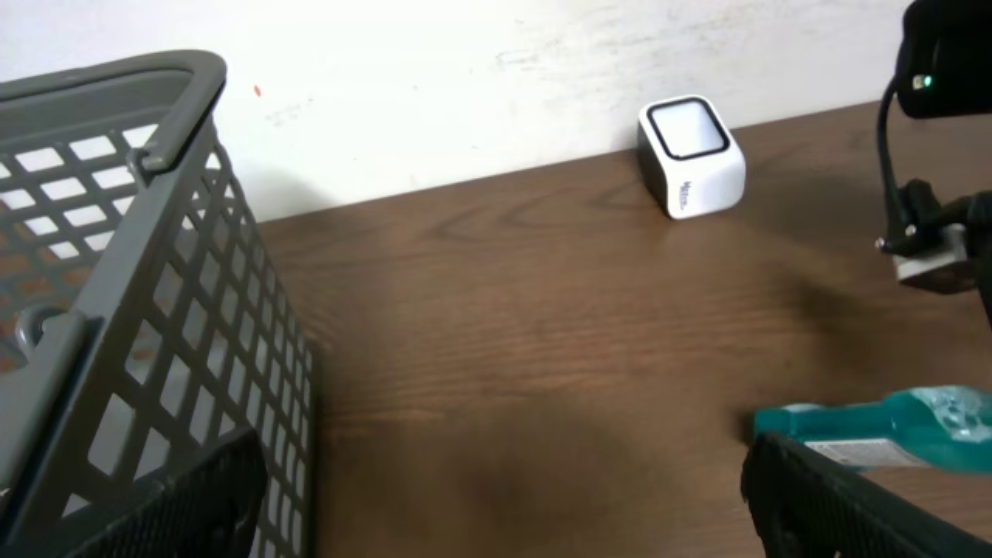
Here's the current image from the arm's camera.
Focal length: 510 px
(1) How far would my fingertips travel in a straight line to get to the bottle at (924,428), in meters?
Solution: roughly 0.273m
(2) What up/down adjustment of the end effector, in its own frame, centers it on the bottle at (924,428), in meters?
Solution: down 0.108m
